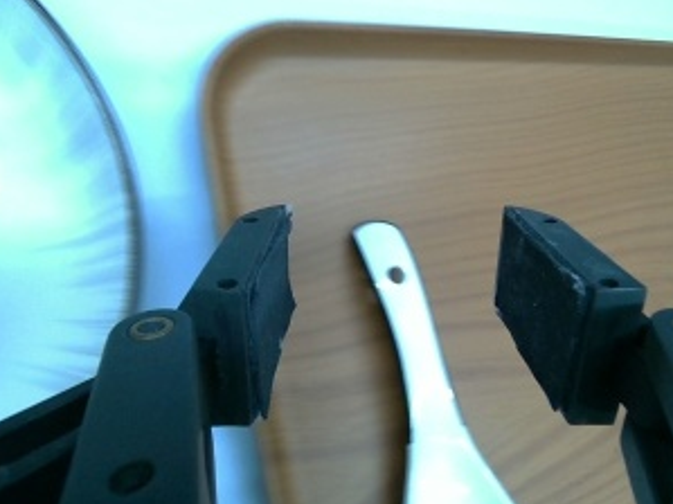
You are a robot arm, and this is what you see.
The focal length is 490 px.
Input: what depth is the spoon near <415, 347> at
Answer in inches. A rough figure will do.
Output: 6 inches
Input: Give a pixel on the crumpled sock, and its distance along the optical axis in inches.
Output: No crumpled sock in view, so I can't say.
